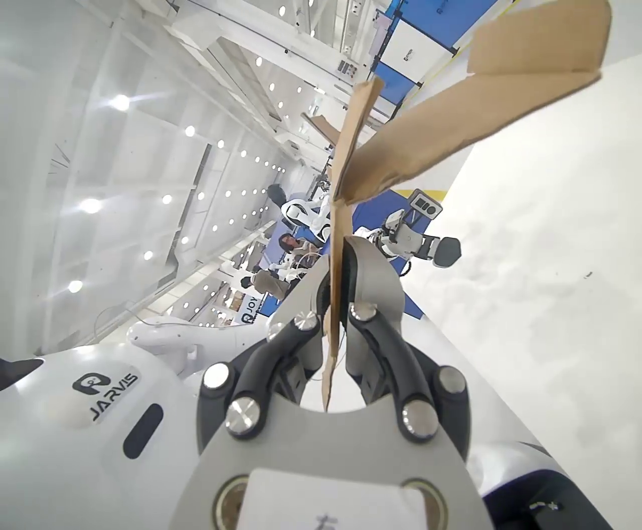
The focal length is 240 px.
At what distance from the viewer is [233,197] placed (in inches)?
281.75

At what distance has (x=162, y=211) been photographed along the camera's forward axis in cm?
496.6

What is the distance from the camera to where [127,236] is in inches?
170.17

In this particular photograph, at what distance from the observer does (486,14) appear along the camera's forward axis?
3201mm

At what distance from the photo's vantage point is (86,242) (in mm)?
3591

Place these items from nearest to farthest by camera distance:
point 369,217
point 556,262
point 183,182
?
point 556,262 < point 369,217 < point 183,182

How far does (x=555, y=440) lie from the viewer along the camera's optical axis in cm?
25.9

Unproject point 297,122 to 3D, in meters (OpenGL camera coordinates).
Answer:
(-0.953, 4.005, -7.130)

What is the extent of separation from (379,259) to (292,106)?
8.10 meters

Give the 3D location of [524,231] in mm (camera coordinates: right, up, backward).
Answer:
(358, 45, -437)

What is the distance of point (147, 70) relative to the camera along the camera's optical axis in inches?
142.36

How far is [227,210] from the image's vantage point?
709.3cm

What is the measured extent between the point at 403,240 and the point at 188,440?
45.9 cm

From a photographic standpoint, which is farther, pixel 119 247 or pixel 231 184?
pixel 231 184

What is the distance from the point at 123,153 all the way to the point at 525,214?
208.10 inches

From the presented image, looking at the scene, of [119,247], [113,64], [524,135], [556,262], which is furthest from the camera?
[119,247]

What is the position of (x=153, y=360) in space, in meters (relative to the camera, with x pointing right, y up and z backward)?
(-0.252, -0.150, -0.329)

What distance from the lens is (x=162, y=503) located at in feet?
0.72

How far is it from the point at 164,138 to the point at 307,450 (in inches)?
231.11

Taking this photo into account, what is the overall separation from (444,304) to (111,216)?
17.344 feet

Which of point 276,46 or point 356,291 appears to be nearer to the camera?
point 356,291

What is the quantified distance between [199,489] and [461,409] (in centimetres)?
6.5

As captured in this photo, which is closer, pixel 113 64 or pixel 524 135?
pixel 524 135
